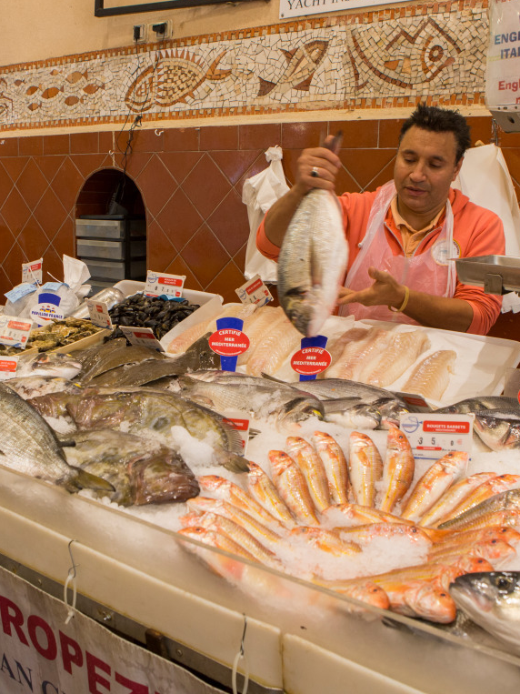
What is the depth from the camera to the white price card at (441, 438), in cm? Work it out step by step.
Edge pixels: (400, 428), (472, 430)
Real size parallel to the image plane ~ 18.7 cm
Apparent size = sqrt((472 - 400)**2 + (430 - 428)**2) = 72 px
Focal length ~ 660 px
Depth = focal length * real size / apparent size = 660 * 18.7 / 72 = 171.4 cm
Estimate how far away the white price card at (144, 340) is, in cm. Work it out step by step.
Edge pixels: (119, 325), (164, 351)
Real size parallel to the image plane ~ 23.7 cm
Apparent size = sqrt((164 - 119)**2 + (351 - 325)**2) = 52 px
Depth = focal length * real size / apparent size = 660 * 23.7 / 52 = 300.8 cm
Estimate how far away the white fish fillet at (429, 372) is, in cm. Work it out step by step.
Edge pixels: (447, 349), (427, 398)
Real size parallel to the image plane ~ 19.8 cm
Apparent size = sqrt((447 - 427)**2 + (398 - 349)**2) = 53 px
Depth = focal length * real size / apparent size = 660 * 19.8 / 53 = 246.6 cm
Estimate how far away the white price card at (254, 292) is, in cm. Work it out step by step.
Edge pixels: (247, 280), (265, 304)
Real size parallel to the image plane ~ 15.4 cm
Apparent size = sqrt((265 - 247)**2 + (304 - 280)**2) = 30 px
Depth = focal length * real size / apparent size = 660 * 15.4 / 30 = 338.8 cm
